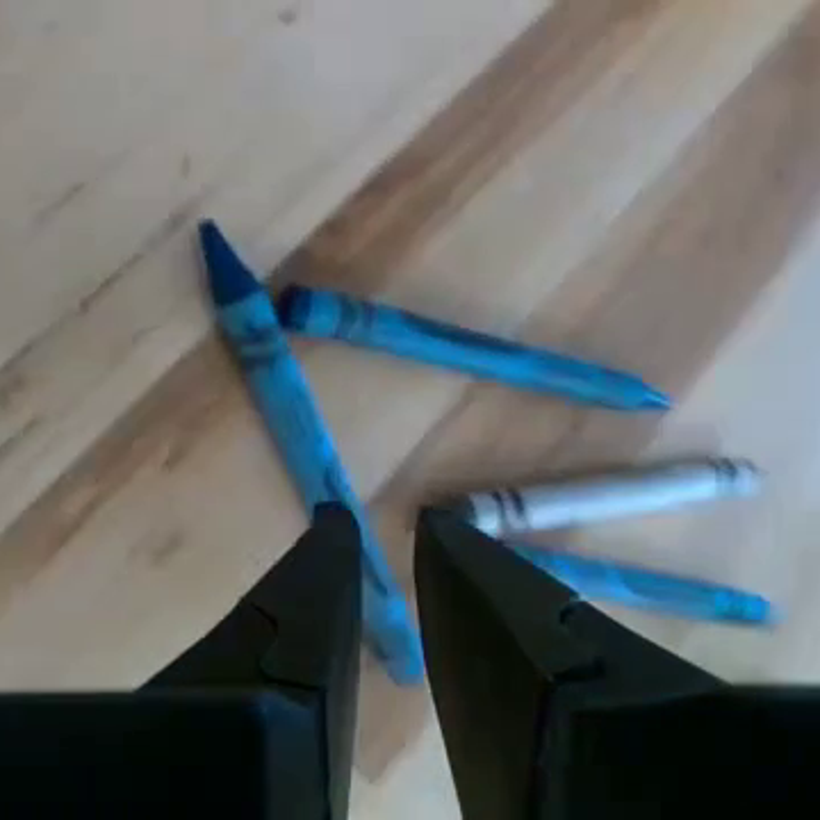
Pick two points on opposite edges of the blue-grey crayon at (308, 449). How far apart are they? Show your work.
Real span ≈ 9.7 cm
Edge pixels: (203, 224), (416, 680)
Span in pixels = √((416 − 203)² + (680 − 224)²) = 503 px
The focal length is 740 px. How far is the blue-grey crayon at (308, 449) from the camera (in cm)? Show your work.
Distance = focal length × real span ÷ span in pixels = 740 × 9.7 ÷ 503 = 14.3 cm
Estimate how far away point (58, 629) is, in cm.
12.2
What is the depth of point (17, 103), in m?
0.11
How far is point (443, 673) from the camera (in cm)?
9.0
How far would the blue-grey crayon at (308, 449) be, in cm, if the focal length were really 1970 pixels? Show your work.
Distance = focal length × real span ÷ span in pixels = 1970 × 9.7 ÷ 503 = 38.0 cm
